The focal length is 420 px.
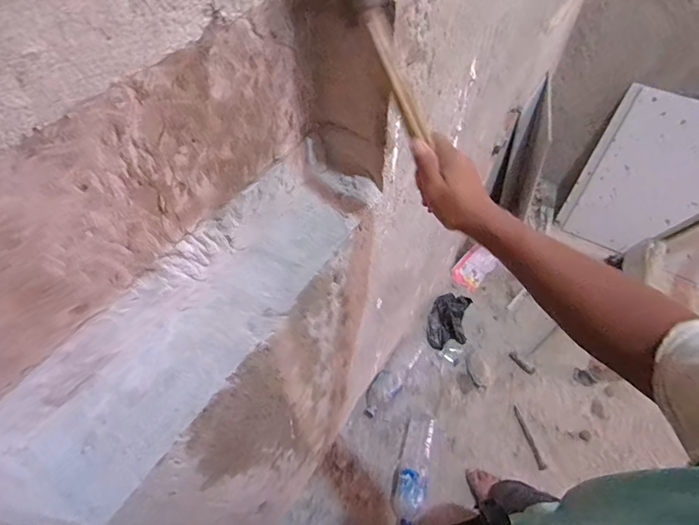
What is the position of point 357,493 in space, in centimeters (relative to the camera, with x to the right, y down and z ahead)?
(2.3, 68.3, 123.6)

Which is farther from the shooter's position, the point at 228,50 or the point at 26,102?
the point at 228,50

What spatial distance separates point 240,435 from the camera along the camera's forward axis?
23.24 inches

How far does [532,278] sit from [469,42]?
413mm

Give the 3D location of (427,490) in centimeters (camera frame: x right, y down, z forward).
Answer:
(22.4, 65.6, 121.1)

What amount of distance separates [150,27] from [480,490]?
1354 mm

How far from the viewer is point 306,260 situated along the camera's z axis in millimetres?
569

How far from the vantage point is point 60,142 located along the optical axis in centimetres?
31.8

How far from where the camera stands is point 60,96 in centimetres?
20.0

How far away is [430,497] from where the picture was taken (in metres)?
1.210

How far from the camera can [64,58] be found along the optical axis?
19.4 cm

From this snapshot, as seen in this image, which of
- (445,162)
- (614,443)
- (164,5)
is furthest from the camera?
(614,443)

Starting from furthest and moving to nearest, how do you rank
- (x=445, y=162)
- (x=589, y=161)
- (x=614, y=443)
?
(x=589, y=161)
(x=614, y=443)
(x=445, y=162)

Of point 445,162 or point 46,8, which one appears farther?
point 445,162

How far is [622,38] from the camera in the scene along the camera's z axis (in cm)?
143.4

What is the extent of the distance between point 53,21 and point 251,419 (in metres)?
0.537

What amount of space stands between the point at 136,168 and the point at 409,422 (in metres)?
1.181

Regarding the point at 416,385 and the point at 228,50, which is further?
the point at 416,385

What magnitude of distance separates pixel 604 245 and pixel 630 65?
0.687m

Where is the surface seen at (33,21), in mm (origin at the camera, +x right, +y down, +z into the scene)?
(-135, -103, 177)

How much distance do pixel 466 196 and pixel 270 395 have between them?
399mm

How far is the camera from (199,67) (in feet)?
1.305

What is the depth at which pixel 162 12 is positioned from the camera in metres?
0.224
